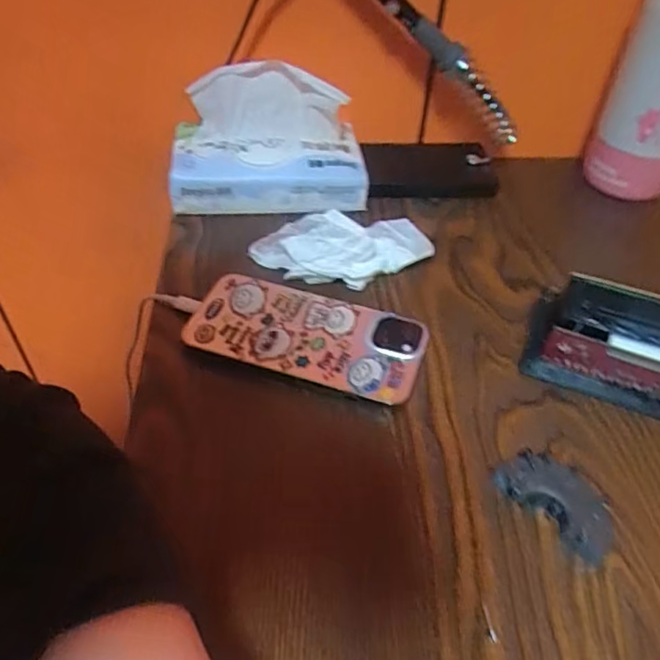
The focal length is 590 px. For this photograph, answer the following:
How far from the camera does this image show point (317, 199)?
0.46 m

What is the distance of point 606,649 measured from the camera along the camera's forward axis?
256 mm

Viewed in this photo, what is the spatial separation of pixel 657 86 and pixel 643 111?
0.81 inches

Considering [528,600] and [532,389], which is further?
[532,389]

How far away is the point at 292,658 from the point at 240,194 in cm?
32.3

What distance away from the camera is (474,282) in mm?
420

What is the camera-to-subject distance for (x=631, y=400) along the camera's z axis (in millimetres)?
343

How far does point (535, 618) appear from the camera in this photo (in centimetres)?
26.4

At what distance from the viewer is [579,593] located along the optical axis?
0.885ft

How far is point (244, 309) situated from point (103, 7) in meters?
0.19

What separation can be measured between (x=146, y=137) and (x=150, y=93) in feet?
0.20

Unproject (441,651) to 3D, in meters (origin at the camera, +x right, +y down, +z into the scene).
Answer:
(0.048, 0.138, 0.252)

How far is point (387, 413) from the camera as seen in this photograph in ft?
1.09

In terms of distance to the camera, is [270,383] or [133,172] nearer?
[270,383]

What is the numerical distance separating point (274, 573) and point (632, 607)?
0.538ft

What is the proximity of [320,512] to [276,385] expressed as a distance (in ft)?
0.28

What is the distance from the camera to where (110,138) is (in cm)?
46.1

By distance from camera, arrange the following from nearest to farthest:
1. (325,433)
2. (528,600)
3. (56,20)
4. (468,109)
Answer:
(528,600) → (325,433) → (56,20) → (468,109)

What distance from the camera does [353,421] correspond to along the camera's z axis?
1.088 ft

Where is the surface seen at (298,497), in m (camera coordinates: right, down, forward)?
(-0.016, 0.086, 0.301)

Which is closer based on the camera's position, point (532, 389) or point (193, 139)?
point (532, 389)

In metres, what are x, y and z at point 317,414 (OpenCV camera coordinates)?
(-0.007, 0.049, 0.339)

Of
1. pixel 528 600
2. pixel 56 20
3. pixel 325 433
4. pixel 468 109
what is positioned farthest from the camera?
pixel 468 109
